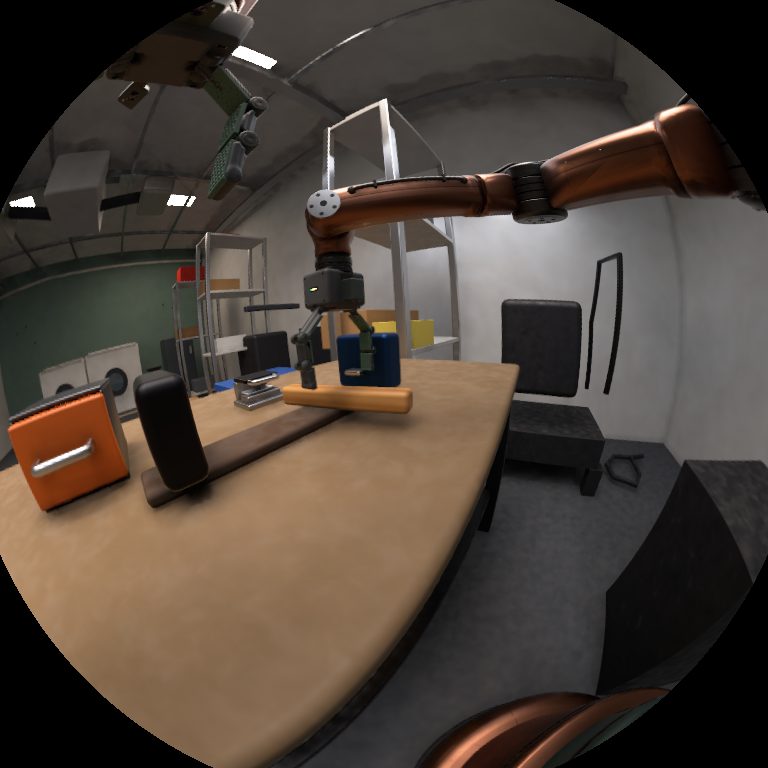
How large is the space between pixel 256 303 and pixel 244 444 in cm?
414.8

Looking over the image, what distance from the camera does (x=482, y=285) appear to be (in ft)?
6.207

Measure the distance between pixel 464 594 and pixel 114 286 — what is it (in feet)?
24.425

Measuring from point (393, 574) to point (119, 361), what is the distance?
5.737 metres

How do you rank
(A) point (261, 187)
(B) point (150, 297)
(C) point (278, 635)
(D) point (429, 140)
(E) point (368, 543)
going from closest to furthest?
(C) point (278, 635) < (E) point (368, 543) < (D) point (429, 140) < (A) point (261, 187) < (B) point (150, 297)

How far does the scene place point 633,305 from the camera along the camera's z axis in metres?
1.212

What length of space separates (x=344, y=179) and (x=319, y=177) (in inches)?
19.32

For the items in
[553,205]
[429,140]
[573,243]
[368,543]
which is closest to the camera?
[368,543]

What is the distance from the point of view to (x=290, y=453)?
32.3 centimetres

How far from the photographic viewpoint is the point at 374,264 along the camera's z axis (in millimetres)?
2385

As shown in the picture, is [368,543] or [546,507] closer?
[368,543]

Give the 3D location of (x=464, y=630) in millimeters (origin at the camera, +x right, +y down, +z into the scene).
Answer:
(269, 825, 528)

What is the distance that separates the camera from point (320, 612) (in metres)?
0.110

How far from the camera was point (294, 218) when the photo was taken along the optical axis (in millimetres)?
2831

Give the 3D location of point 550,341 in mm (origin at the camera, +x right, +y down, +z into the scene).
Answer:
(823, -210, 1054)

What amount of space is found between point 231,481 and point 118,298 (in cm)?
685.6

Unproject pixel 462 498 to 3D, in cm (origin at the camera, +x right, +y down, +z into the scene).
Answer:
(7.5, 11.0, 21.8)

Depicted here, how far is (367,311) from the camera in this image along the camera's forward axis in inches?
48.82

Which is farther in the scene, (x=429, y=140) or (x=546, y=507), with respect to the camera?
(x=429, y=140)

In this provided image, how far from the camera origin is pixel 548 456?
1.140m

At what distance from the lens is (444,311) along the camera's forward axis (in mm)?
2134

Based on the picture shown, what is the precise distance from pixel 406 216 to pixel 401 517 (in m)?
0.384
